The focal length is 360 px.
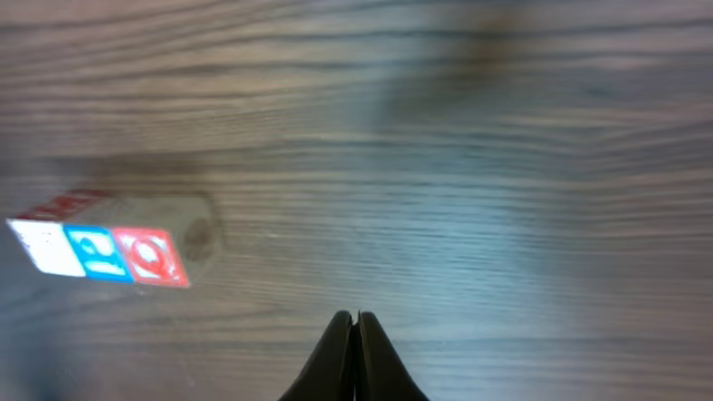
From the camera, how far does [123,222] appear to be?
0.15 meters

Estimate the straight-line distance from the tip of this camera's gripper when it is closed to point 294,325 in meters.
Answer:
0.11

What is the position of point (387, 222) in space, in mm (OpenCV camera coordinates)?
(14, 10, 151)

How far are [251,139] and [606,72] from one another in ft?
0.41

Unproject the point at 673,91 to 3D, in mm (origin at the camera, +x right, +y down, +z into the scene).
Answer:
(94, -32, 106)

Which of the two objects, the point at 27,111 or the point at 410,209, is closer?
the point at 410,209

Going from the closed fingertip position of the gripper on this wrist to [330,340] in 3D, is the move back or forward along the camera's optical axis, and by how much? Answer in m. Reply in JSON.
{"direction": "back", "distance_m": 0.020}

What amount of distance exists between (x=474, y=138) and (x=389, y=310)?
0.304ft

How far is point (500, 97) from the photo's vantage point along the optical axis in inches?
4.65

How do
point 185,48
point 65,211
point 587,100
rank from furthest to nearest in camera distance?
point 65,211 > point 185,48 > point 587,100

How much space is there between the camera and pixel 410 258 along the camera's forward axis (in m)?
0.16

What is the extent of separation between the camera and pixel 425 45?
0.12m

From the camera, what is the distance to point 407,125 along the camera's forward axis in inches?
5.12

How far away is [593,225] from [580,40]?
0.212 feet

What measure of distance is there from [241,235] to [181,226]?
0.03 metres

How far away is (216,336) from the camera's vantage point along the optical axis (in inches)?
8.69

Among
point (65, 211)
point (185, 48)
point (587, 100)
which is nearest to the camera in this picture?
point (587, 100)

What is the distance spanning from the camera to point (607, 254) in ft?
0.44

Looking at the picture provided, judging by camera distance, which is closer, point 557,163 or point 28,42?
point 557,163

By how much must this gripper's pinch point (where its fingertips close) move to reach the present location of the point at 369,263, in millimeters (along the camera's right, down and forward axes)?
(7, -6, 69)

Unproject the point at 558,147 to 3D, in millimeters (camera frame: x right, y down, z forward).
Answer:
(69, -17, 121)

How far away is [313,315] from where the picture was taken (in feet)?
0.62

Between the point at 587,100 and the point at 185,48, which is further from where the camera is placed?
the point at 185,48

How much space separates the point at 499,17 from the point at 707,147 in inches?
2.98

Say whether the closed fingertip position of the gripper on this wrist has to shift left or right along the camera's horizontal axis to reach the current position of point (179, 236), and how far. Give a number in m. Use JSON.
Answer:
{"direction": "left", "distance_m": 0.073}

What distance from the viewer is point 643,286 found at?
136 millimetres

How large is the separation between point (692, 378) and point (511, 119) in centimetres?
13.8
